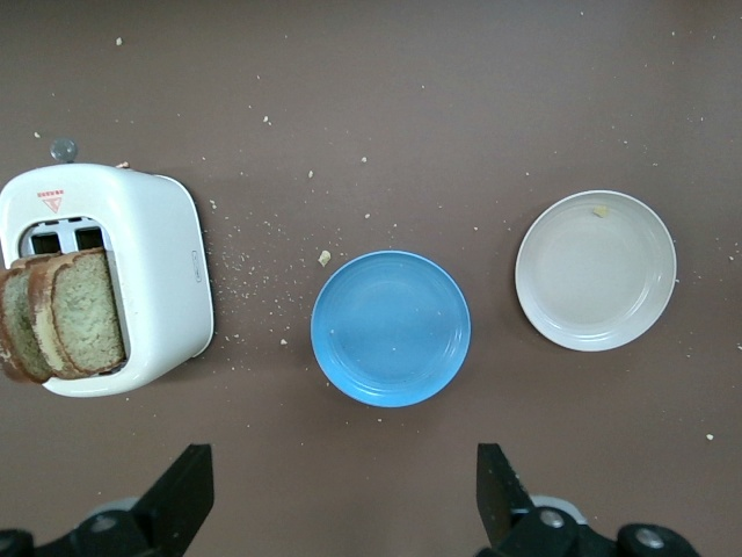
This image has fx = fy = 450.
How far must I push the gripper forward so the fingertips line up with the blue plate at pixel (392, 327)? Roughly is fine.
About 16 inches along the axis.
